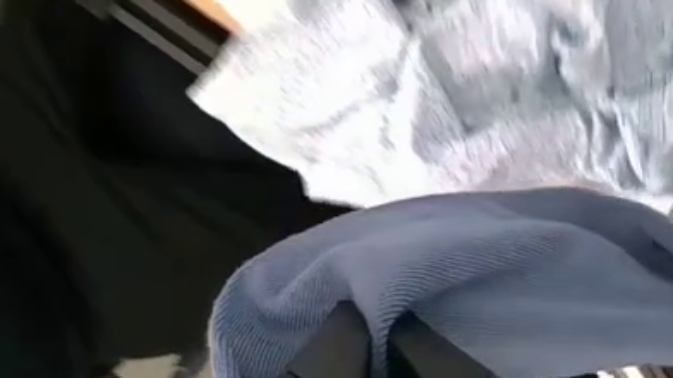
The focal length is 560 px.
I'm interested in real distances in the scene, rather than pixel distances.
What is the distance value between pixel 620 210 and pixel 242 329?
10.3 centimetres

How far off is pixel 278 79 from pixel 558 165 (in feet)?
0.383

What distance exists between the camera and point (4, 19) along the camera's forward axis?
222mm

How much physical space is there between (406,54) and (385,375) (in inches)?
6.06

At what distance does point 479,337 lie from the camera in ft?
0.361

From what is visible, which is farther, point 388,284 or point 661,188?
point 661,188

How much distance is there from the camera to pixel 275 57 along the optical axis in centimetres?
22.8

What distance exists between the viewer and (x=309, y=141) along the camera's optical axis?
0.810ft

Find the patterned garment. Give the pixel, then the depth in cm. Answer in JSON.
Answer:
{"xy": [548, 40], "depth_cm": 20.8}

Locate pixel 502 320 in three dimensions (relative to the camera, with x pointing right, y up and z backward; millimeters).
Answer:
(34, -27, -114)

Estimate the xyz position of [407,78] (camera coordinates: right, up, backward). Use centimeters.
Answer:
(2.7, 4.3, -22.0)

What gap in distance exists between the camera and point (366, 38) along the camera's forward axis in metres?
0.219

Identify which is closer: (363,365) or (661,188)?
(363,365)

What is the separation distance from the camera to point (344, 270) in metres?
0.103

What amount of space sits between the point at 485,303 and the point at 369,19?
135 millimetres

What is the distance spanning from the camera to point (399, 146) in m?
0.230

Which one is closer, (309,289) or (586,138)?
(309,289)

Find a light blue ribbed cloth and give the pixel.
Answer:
(512,280)

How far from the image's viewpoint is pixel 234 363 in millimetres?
102
